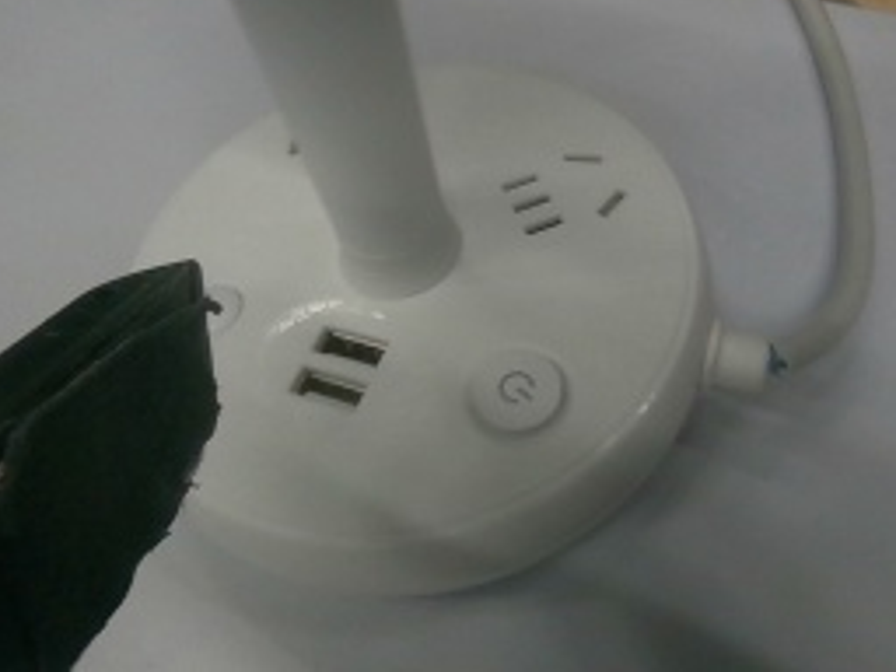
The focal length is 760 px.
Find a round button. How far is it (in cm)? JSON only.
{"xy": [519, 379], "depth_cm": 13.0}
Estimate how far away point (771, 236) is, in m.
0.181
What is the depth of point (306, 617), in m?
0.140
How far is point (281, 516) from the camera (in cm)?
12.4
